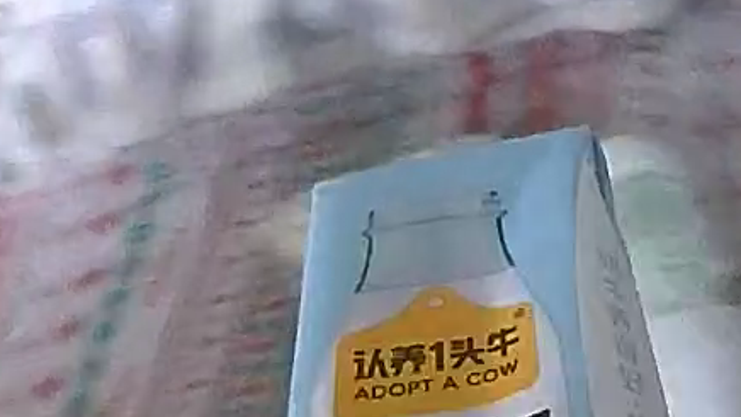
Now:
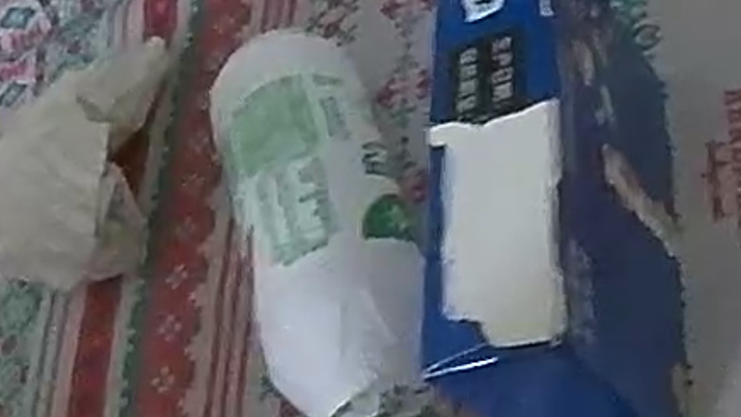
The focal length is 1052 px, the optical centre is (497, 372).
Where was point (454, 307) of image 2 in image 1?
out of view
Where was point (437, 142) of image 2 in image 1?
out of view
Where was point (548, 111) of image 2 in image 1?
out of view
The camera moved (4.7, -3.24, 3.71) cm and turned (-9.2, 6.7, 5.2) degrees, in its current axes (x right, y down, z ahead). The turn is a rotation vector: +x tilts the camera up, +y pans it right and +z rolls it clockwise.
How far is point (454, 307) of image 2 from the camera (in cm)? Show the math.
Match in image 1: out of view, so can't triangulate
Depth by eye ≈ 15.7 cm
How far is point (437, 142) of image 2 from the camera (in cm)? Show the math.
Match in image 1: out of view, so can't triangulate
Depth by eye ≈ 17.2 cm
